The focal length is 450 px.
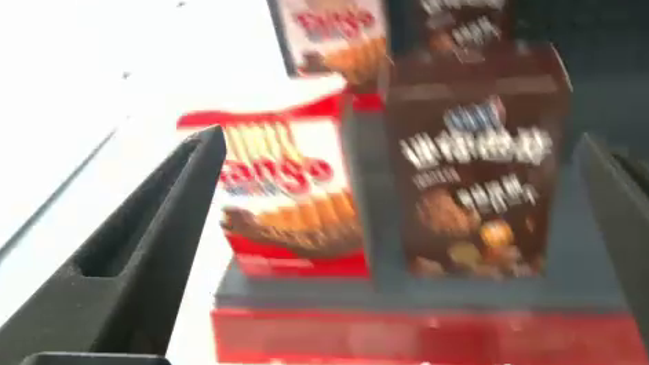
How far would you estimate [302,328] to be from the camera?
0.313m

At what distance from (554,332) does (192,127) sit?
0.248 meters

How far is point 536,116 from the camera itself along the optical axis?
208 mm

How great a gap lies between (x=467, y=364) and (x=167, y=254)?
260 millimetres

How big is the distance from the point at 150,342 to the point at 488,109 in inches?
6.98

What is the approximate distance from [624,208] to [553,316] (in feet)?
0.696

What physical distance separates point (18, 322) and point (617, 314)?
30.7 centimetres

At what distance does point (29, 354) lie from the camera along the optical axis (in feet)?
0.222

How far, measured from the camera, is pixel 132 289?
0.263ft

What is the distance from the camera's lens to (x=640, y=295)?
0.090m

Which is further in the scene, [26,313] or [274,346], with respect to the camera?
[274,346]

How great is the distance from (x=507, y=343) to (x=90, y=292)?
0.895 ft

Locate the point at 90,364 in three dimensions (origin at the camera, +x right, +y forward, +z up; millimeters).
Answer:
(-32, 66, -25)

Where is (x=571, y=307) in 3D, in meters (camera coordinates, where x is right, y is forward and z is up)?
(0.157, 0.277, -0.080)

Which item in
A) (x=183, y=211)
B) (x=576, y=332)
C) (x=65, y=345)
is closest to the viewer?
(x=65, y=345)

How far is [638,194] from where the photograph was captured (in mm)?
92

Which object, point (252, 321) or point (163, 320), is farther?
point (252, 321)

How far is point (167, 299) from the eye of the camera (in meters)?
0.094

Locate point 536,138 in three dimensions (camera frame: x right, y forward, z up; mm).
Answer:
(106, 217, 22)

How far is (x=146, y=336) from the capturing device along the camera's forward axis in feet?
0.280

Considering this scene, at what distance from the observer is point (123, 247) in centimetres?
9.0

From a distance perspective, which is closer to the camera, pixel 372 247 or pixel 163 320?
pixel 163 320

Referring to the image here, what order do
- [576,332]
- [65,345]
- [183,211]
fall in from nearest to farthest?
1. [65,345]
2. [183,211]
3. [576,332]
